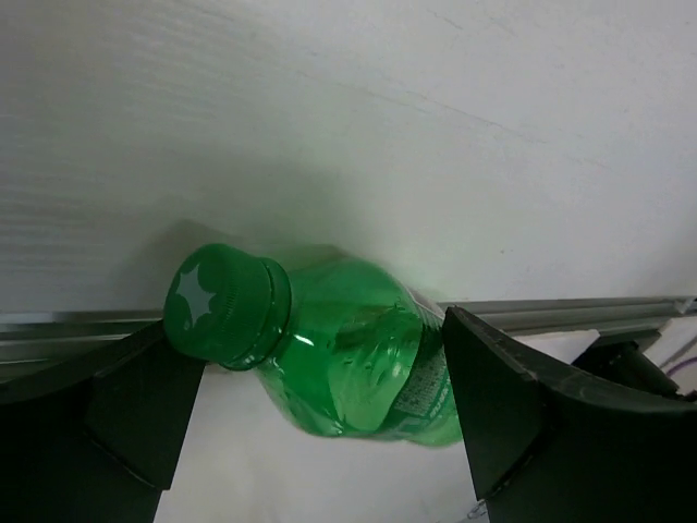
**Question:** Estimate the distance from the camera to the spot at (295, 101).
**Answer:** Roughly 11.6 centimetres from the viewpoint.

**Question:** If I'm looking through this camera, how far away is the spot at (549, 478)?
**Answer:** Its depth is about 7.2 centimetres.

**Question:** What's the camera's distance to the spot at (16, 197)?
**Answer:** The camera is 10.2 centimetres from the spot at (16, 197).

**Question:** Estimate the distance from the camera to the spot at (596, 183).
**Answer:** I'd estimate 21.3 centimetres.

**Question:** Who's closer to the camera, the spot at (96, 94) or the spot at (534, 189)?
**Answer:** The spot at (96, 94) is nearer.

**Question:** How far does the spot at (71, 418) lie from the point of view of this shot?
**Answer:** The depth is 7.5 centimetres.

